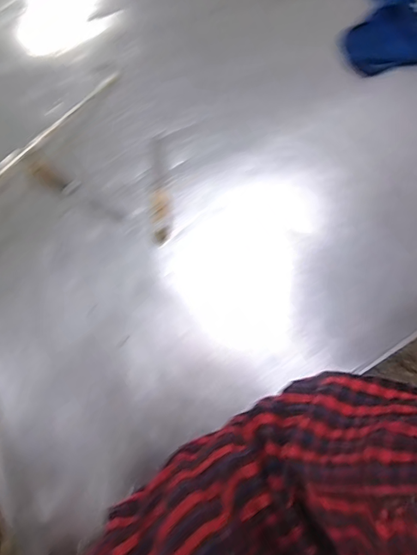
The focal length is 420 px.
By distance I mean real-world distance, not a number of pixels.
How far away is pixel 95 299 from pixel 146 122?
0.321 meters

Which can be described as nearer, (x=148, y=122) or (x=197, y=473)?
(x=197, y=473)

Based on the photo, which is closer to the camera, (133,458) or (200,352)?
(133,458)

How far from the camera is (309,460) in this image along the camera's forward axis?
10.77 inches

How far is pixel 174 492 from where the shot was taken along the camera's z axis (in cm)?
31.9

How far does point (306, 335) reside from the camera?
0.627 meters

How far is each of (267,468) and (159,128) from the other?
1.869ft

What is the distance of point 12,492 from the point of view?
47.5 centimetres

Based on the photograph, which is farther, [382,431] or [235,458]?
[235,458]

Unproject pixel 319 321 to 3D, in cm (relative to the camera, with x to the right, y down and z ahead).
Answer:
(15.9, 6.1, 64.1)

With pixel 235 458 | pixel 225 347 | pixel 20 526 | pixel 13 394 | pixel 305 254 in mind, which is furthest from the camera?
pixel 305 254

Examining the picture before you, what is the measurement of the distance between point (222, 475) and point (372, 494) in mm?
106

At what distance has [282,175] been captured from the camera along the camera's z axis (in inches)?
27.63

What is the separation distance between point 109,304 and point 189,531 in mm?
339

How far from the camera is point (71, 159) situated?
0.632 metres

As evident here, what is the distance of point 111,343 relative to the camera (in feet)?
1.883

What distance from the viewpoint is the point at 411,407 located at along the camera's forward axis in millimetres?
262

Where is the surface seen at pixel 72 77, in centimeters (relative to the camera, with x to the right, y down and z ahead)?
(-25.2, -37.2, 72.7)

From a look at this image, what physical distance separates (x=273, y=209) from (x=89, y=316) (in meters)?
0.333

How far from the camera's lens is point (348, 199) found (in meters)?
0.700

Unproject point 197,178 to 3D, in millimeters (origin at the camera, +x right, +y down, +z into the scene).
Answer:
(-20, -165, 681)

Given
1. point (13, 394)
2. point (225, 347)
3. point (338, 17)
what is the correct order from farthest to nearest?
1. point (338, 17)
2. point (225, 347)
3. point (13, 394)

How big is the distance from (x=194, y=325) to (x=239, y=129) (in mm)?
358
